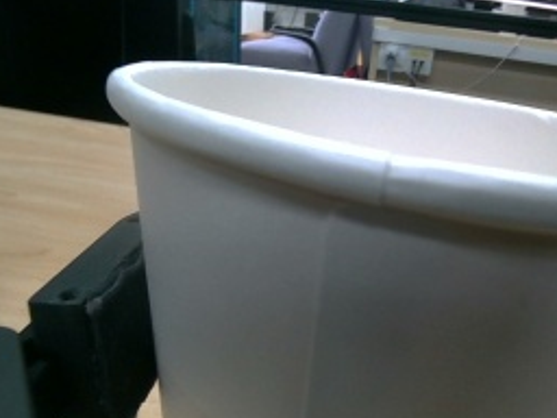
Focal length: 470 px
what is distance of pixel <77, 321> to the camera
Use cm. 6.5 cm
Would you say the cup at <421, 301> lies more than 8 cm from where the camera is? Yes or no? no
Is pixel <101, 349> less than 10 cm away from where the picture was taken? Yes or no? yes
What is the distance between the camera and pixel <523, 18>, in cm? 99.2 cm
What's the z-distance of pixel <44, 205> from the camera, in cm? 35.8 cm
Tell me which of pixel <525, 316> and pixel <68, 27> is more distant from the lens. pixel <68, 27>
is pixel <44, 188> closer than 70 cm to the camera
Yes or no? yes
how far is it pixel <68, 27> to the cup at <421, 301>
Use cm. 154.7 cm
